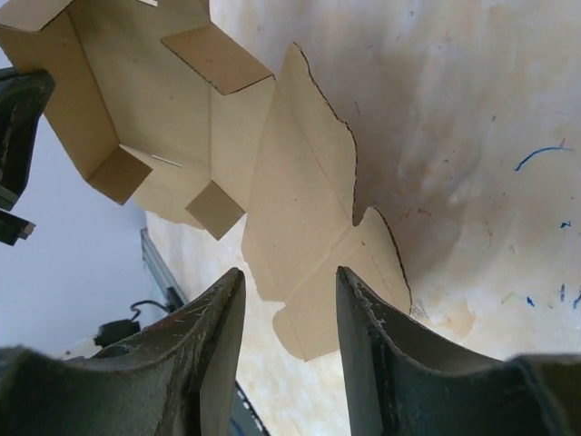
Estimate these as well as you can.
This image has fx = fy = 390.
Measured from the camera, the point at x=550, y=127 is fourteen centimetres away.
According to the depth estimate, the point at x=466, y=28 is sixteen centimetres from the camera.
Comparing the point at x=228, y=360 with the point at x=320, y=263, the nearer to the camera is the point at x=228, y=360.
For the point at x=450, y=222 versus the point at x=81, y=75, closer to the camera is the point at x=450, y=222.
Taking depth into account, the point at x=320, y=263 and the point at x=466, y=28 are seventeen centimetres apart.
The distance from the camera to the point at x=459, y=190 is eighteen centimetres.
